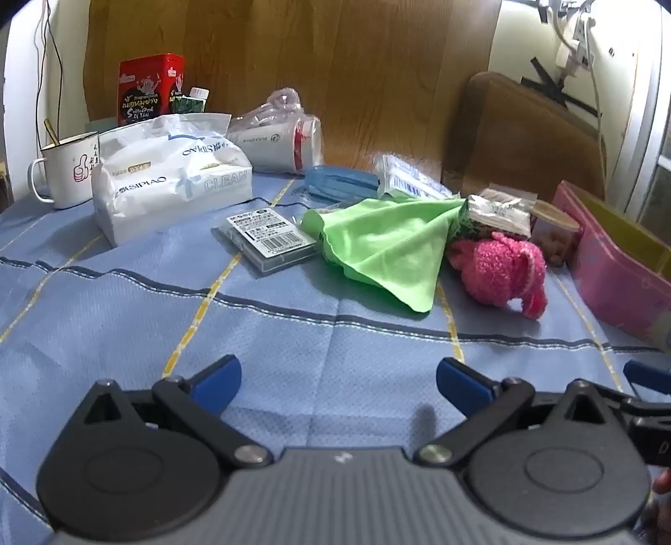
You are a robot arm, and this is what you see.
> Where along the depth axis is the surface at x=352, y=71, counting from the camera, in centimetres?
40.9 centimetres
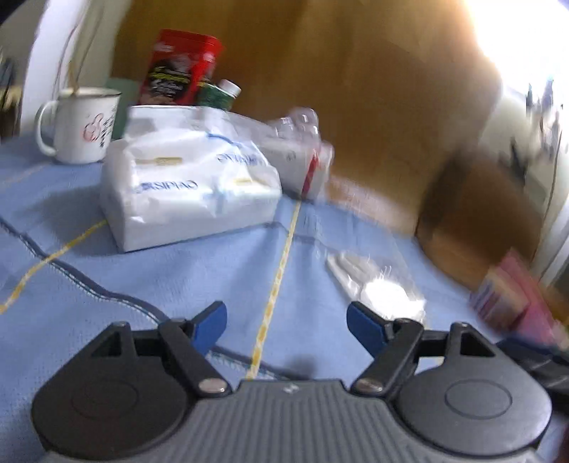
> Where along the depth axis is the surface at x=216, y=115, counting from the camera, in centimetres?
20.0 centimetres
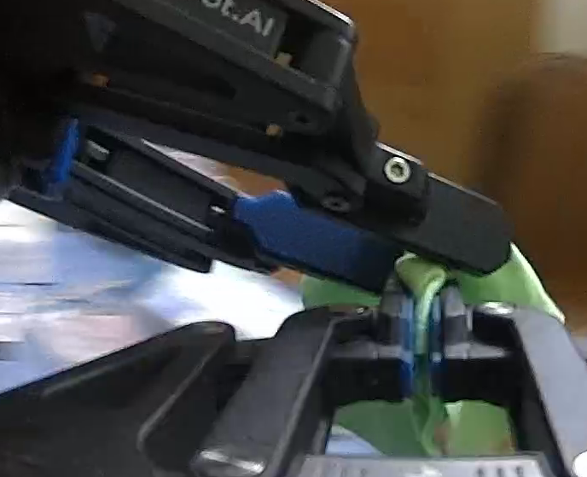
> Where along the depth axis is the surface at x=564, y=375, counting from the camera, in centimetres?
7.1 centimetres
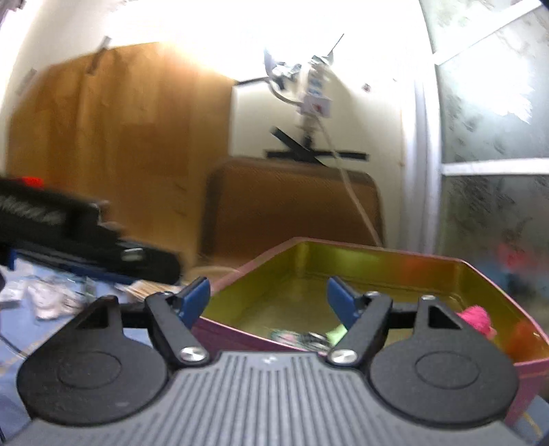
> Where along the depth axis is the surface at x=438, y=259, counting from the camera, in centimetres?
36.1 centimetres
